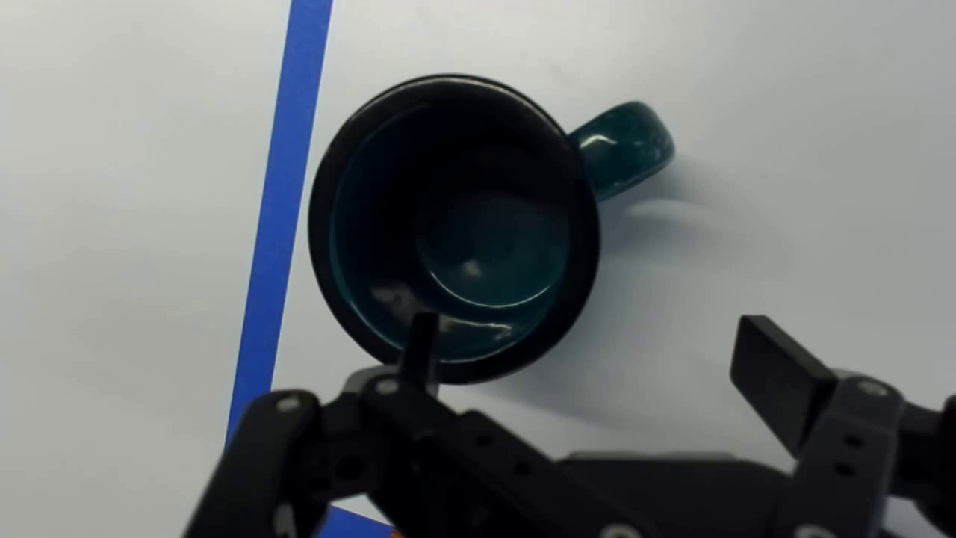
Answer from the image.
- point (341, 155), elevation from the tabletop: 8.5 cm
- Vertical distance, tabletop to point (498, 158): 1.7 cm
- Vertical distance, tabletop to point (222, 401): 0.0 cm
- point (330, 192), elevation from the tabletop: 8.6 cm
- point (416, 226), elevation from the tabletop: 2.4 cm
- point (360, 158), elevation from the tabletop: 8.0 cm
